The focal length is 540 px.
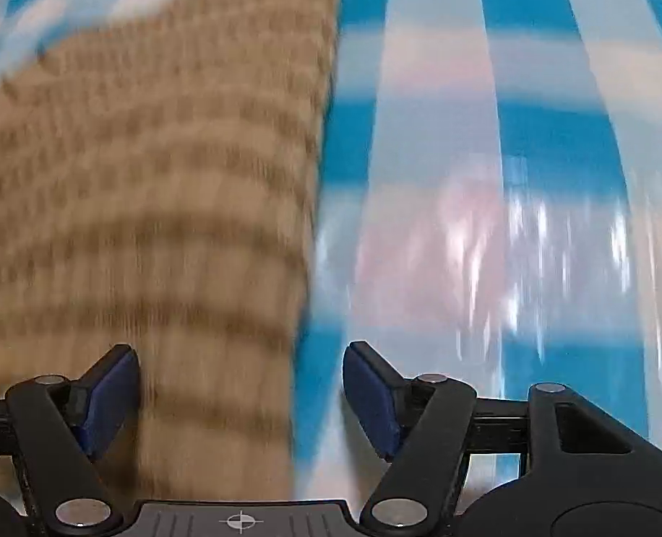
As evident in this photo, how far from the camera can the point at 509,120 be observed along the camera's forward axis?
0.737ft

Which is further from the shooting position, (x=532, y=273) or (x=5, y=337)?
(x=532, y=273)

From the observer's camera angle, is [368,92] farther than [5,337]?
Yes

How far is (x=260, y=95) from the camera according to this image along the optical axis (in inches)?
7.72

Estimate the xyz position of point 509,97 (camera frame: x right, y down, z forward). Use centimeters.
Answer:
(8.5, -7.7, 23.3)

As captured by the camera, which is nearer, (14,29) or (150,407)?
(150,407)

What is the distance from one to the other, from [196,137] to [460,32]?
0.549 ft

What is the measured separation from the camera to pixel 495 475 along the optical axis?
0.438ft

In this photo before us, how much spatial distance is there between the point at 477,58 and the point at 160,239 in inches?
7.25

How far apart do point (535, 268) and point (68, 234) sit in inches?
6.59

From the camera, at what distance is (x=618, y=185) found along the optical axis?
0.201 m

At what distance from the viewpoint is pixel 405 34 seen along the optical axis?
0.265m

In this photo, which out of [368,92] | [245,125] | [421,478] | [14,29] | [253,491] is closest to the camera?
[421,478]

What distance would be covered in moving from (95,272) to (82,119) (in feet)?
0.266

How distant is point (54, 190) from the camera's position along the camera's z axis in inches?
7.19

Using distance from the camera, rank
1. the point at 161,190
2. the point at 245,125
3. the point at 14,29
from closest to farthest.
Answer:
the point at 161,190 < the point at 245,125 < the point at 14,29

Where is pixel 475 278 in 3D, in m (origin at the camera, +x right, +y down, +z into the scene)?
(0.053, 0.004, 0.191)

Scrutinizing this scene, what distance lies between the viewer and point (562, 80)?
0.235 metres

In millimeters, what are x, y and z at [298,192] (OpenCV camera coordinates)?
(-11, -27, 187)

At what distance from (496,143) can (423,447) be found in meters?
0.173

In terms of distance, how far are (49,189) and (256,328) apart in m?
0.102

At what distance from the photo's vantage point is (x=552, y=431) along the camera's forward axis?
0.254 ft

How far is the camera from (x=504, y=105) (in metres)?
0.230
